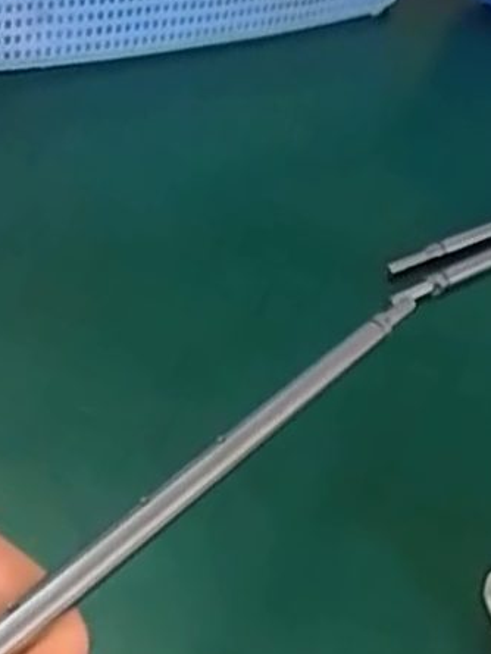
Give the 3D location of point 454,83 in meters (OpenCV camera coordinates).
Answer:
(0.118, -0.138, 0.583)

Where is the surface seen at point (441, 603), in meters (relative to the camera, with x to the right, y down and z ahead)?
(0.052, 0.073, 0.281)

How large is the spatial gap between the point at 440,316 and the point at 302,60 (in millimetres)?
223

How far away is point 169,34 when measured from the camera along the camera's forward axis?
20.03 inches

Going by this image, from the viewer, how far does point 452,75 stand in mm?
586

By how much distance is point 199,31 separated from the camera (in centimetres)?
51.6

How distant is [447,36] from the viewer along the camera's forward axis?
1.987ft

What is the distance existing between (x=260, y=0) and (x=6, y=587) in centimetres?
39.2

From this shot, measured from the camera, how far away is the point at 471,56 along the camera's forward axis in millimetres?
589

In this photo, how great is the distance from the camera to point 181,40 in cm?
51.5

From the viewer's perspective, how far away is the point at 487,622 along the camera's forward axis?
27.1 centimetres

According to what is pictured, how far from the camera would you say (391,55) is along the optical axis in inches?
23.28

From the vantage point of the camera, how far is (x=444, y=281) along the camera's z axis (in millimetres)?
386

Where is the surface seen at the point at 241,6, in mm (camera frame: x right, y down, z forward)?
(-2, -161, 517)
